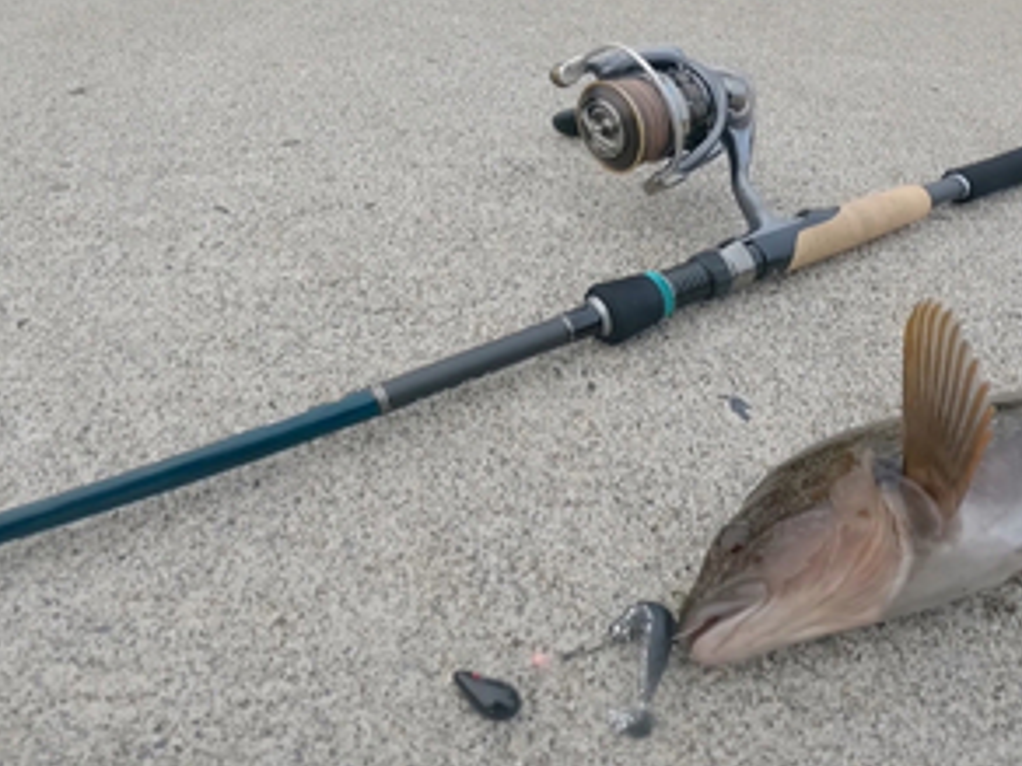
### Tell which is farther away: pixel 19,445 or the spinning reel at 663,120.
the spinning reel at 663,120

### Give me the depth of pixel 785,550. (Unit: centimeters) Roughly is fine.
35 cm

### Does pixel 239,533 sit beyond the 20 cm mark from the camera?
yep

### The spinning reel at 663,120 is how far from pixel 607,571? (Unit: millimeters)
218 mm

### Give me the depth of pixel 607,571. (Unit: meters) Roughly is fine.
0.39 m

